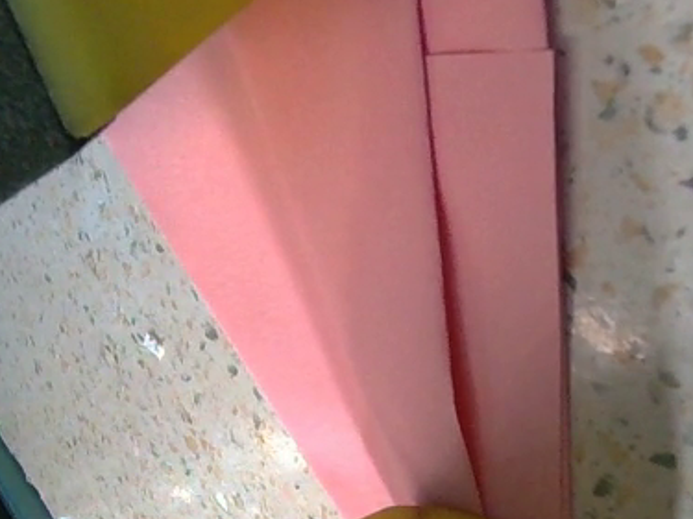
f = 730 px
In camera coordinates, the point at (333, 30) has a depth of 81 millimetres.
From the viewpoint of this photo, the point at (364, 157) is 82 millimetres away.
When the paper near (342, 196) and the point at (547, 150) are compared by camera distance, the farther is the paper near (342, 196).
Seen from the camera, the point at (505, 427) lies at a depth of 77 millimetres.
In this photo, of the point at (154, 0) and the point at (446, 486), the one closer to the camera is the point at (154, 0).
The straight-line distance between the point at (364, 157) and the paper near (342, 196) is 7 millimetres.
